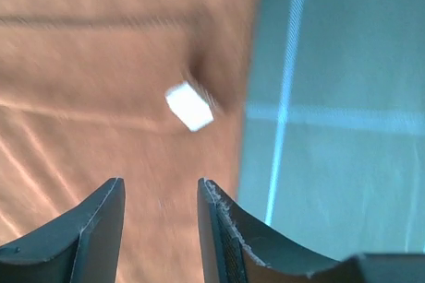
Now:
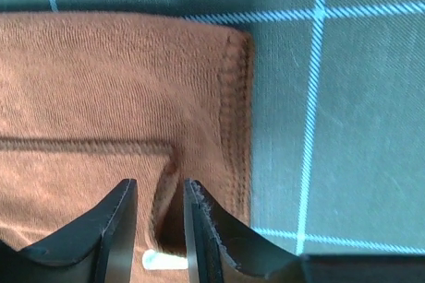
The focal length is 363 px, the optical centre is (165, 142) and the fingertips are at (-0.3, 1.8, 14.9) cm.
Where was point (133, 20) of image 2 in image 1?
out of view
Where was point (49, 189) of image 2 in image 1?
[84, 67]
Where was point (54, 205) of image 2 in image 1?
[84, 84]
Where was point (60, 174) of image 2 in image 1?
[101, 50]
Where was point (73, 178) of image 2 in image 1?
[112, 53]
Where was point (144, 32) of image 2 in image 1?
out of view
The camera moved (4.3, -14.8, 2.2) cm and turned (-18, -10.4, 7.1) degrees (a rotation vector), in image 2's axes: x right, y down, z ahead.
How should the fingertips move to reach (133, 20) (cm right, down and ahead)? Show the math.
Same point in image 1: out of view, so can't triangulate
Depth: about 13.8 cm
Right of the camera = (x - centre x) * depth / focal length = (133 - 165) * 13.8 / 363 = -1.2 cm
Down from the camera = (y - centre y) * depth / focal length = (20 - 142) * 13.8 / 363 = -4.6 cm
From the fingertips = (right, down, depth) - fingertips = (-1.2, -4.6, 13.8) - (-0.3, 1.8, 14.9) = (-0.9, -6.4, -1.1) cm
Between the fingers? no
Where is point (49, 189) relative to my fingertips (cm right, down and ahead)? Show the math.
Same point in image 1: (84, 67)
Lens distortion: small
With the camera's turn undone = (84, 67) rotated by (18, 10.4, -7.1) degrees = (129, -53)
Disparity in y = -53 - 189 = -242 px
Pixels from centre = -53 - 142 = -195 px
Depth = (focal length * move down - pixels from centre * move ahead) / disparity = (363 * (-14.8) - (-195) * 2.2) / (-242) = (-5372.4 - (-429)) / (-242) = -4943.4 / (-242) = 20.4 cm
Right of the camera = (x - centre x) * depth / focal length = (49 - 165) * 20.4 / 363 = -6.5 cm
Down from the camera = (y - centre y) * depth / focal length = (189 - 142) * 20.4 / 363 = 2.6 cm
From the fingertips = (right, down, depth) - fingertips = (-6.5, 2.6, 20.4) - (-0.3, 1.8, 14.9) = (-6.2, 0.8, 5.5) cm
Between the fingers? no
